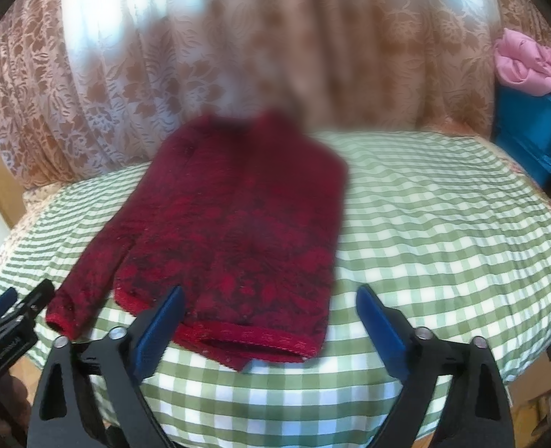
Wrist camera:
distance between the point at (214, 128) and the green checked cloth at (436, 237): 50 centimetres
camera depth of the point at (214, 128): 50 centimetres
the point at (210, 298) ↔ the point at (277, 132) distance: 34 centimetres
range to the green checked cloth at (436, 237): 22 centimetres
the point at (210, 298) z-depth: 13 centimetres
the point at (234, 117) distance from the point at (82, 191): 51 centimetres
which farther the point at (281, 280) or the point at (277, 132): The point at (277, 132)
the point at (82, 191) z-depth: 50 centimetres
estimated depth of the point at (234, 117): 53 centimetres
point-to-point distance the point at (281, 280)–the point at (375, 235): 15 centimetres
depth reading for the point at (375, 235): 25 centimetres
